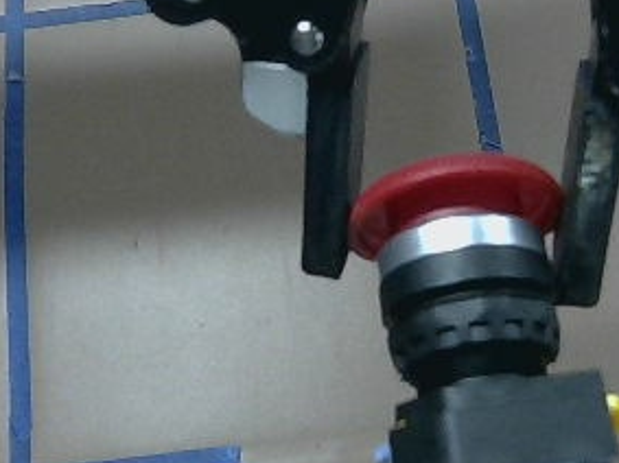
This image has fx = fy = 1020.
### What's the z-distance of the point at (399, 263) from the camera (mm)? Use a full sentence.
Relative to the camera, the point at (399, 263) sits at a depth of 164 mm.

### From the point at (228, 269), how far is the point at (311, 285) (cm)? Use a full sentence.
A straight line from the point at (228, 269) to the point at (311, 285) would be 4.1 cm long.

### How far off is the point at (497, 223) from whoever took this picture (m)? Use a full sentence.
Relative to the camera, the point at (497, 223) sits at a depth of 0.162 m.

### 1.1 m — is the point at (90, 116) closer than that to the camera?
Yes.

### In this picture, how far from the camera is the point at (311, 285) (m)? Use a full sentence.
The camera is separated from the point at (311, 285) by 0.486 m.

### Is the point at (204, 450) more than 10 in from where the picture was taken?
Yes.

